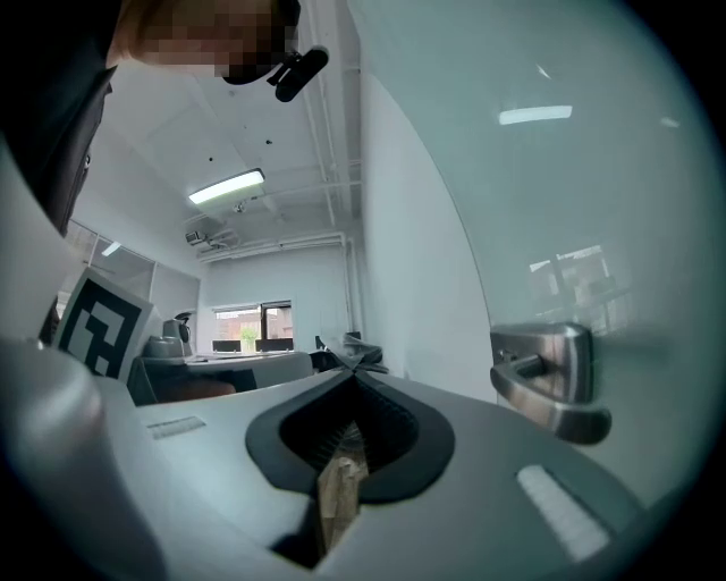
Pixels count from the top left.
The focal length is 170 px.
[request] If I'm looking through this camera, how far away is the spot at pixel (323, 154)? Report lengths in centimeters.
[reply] Approximately 221 centimeters.
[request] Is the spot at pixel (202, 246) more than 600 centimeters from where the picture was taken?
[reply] no
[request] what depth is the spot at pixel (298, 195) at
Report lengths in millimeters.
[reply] I'd estimate 3162 millimeters.
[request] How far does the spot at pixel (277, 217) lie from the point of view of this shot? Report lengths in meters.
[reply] Looks like 3.45 meters.
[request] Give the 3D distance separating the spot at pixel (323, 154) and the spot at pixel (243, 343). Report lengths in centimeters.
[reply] Estimated: 399 centimeters.
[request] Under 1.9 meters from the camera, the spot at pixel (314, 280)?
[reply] no
